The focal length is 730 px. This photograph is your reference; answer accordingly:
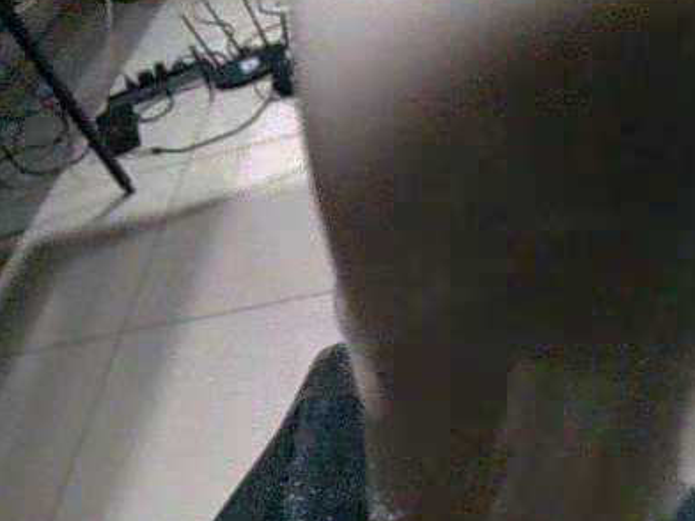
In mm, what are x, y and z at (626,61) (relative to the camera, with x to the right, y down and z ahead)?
(19, -14, 49)

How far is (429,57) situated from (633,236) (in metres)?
0.019

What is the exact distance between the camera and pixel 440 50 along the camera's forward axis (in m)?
0.051

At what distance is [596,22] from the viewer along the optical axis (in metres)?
0.049

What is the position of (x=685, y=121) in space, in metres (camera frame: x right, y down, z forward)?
(0.023, -0.010, 0.048)

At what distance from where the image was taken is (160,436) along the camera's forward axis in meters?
1.014

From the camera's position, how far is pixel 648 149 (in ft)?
0.160

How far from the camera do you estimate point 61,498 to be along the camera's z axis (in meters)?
0.990

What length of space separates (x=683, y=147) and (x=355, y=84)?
0.024 metres

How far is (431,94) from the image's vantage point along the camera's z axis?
0.052 meters

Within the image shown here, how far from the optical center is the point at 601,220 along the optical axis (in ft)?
0.162

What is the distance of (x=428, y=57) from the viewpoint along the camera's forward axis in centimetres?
5.2

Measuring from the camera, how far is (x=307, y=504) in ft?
0.191

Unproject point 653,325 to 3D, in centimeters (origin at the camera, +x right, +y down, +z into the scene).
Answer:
(2.2, 0.5, 5.0)
